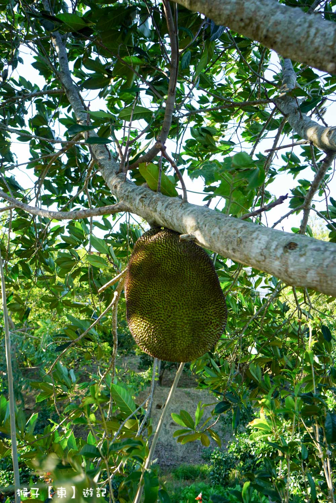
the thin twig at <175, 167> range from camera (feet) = 4.2
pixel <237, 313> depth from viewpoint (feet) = 7.7
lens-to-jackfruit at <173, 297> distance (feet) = 4.9
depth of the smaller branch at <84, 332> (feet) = 5.8
